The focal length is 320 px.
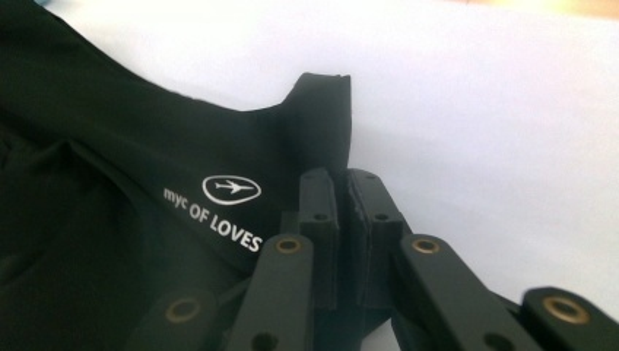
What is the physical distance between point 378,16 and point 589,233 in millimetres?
224

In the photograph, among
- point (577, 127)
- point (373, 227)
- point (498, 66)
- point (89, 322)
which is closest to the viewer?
point (373, 227)

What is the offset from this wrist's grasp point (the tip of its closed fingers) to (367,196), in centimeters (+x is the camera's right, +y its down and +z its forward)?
(0.7, -0.1, -2.4)

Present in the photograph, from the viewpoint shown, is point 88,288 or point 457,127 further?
point 457,127

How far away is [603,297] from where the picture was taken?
0.413 ft

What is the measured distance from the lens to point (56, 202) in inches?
7.02

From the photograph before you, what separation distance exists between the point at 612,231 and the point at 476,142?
7.2 cm

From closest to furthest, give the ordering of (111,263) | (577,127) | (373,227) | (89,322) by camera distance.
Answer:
(373,227) < (89,322) < (111,263) < (577,127)

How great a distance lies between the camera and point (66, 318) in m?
0.119

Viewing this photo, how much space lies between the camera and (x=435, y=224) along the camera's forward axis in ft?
0.500

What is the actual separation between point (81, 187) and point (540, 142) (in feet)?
0.871

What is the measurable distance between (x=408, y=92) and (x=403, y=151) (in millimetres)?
53

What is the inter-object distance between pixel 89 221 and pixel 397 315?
16.9 centimetres

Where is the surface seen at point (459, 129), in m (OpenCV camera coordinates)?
(0.090, -0.027, 0.189)

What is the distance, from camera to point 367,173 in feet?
0.364

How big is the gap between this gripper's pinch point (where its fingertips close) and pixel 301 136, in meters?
0.035

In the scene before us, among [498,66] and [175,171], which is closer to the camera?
[175,171]

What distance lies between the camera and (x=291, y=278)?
6.0cm

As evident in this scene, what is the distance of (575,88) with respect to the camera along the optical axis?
20.2 cm

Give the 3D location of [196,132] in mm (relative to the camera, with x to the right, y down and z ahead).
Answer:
(-65, -24, 182)

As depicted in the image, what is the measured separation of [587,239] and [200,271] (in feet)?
0.556

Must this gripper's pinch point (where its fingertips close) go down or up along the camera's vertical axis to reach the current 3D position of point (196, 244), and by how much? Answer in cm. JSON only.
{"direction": "down", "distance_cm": 2.4}

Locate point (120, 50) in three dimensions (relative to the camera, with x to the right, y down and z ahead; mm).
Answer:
(-167, -111, 280)

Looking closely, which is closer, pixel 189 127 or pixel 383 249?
pixel 383 249

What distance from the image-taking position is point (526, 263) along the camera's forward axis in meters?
0.137

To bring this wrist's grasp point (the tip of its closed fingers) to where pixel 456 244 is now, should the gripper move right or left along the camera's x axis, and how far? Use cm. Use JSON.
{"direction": "right", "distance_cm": 5.9}

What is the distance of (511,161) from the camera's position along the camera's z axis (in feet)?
0.562
